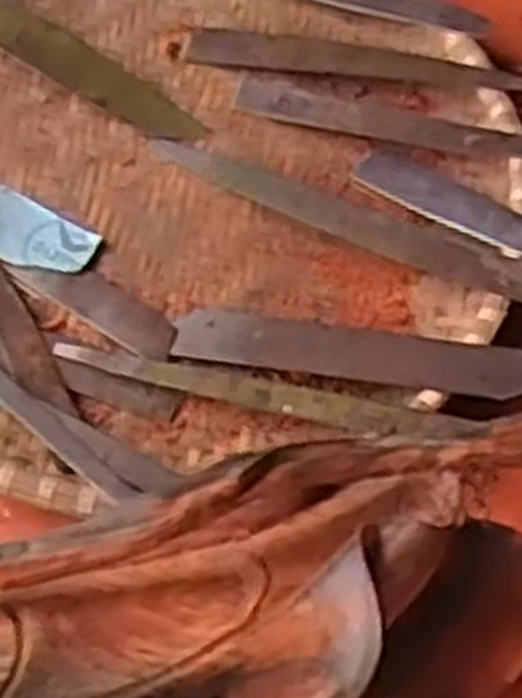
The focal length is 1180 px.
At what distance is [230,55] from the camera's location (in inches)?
24.15

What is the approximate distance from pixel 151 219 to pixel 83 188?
0.133 ft

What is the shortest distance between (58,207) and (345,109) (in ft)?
0.497

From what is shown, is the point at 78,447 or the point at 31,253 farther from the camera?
the point at 31,253

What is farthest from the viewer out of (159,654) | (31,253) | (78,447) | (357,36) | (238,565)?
(357,36)

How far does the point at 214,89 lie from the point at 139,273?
11.3cm

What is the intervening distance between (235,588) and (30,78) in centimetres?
41.8

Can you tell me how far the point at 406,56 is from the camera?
602 millimetres

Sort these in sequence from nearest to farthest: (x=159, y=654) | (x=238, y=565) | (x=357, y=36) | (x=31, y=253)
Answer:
1. (x=159, y=654)
2. (x=238, y=565)
3. (x=31, y=253)
4. (x=357, y=36)

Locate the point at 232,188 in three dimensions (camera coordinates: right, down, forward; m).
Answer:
(-0.014, -0.079, 0.576)

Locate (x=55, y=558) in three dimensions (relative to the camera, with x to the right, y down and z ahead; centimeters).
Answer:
(-4.2, 4.3, 24.3)

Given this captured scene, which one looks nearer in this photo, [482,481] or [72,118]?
[482,481]

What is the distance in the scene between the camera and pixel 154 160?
0.591 m

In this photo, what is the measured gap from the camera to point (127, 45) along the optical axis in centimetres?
62.5

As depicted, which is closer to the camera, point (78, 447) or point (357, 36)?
point (78, 447)

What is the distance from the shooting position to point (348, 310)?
1.818ft

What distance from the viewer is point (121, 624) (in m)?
0.245

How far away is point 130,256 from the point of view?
56.7cm

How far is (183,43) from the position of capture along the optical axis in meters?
0.623

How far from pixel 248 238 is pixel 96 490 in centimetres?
15.6

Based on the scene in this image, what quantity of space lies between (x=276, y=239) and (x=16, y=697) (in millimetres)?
369

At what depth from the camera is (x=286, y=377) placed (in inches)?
20.76

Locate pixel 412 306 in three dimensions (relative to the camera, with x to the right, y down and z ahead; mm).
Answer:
(70, -20, 555)
